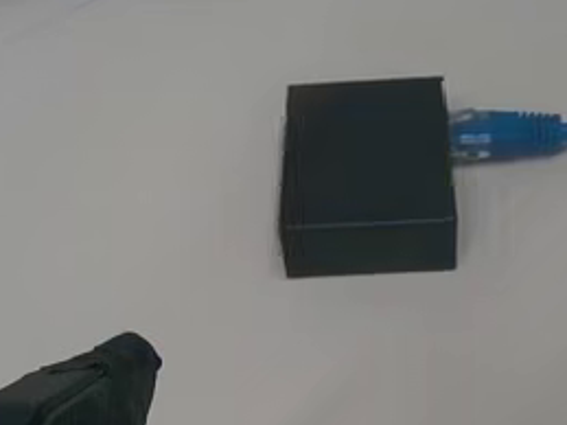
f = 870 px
**I need to know if point (327, 211) is closer than 6 inches to the camera.**
no

**Quick one: depth of point (318, 180)?**
about 8.4 inches

**Judging from the image, how far is point (327, 211) from point (246, 253)?**
about 1.2 inches

**For this image, determine the depth of point (246, 253).**
about 8.9 inches

**How far is point (530, 110) from where the picture was taken?**
about 9.7 inches

**What's the depth of point (541, 128) in this frame?**
about 9.1 inches

**Report the depth value at point (371, 193).**
about 8.2 inches

